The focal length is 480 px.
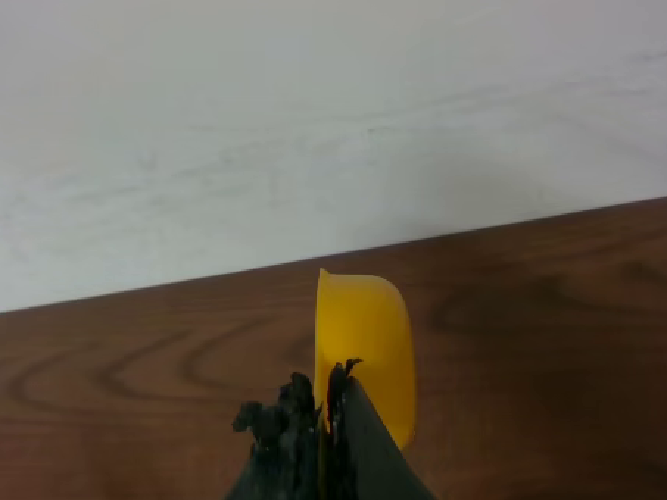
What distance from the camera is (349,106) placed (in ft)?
1.22

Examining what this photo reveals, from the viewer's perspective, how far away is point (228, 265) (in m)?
0.51

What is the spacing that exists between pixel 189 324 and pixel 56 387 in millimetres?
152

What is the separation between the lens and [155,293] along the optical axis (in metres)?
0.53

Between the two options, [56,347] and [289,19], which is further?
[56,347]

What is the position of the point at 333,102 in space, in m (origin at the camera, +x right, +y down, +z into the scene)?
(0.000, -0.114, 0.370)

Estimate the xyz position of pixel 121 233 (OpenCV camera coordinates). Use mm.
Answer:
(-211, -17, 463)

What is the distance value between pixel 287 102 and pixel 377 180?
110 millimetres

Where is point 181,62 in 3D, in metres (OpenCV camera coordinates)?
(-0.110, -0.136, 0.339)

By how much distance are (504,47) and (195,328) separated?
1.223ft

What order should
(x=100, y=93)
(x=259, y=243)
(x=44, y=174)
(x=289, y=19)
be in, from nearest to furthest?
(x=289, y=19) → (x=100, y=93) → (x=44, y=174) → (x=259, y=243)

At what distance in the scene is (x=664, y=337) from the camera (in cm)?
37.6

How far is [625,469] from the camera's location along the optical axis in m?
0.33

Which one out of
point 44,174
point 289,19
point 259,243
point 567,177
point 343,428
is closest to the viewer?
point 343,428

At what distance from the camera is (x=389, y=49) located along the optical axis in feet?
1.12

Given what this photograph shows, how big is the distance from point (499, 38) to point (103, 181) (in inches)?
13.43

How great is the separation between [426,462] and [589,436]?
4.55 inches

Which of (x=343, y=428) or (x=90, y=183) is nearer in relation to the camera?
(x=343, y=428)

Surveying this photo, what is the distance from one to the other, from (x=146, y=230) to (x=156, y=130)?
12.2cm

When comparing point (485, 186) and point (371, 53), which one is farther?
point (485, 186)

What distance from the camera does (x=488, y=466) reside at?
346 mm

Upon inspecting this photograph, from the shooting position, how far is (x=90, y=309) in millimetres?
534

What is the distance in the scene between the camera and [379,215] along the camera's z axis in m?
0.46
